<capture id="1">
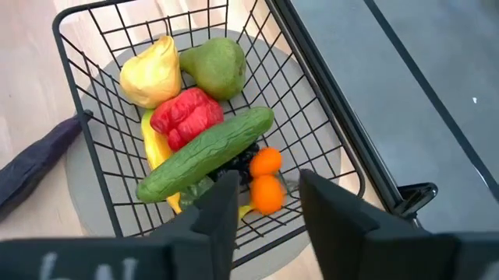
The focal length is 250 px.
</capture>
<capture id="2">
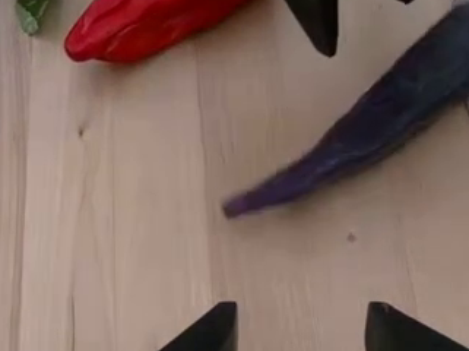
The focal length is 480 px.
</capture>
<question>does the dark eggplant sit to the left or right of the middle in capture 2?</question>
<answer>Right.</answer>
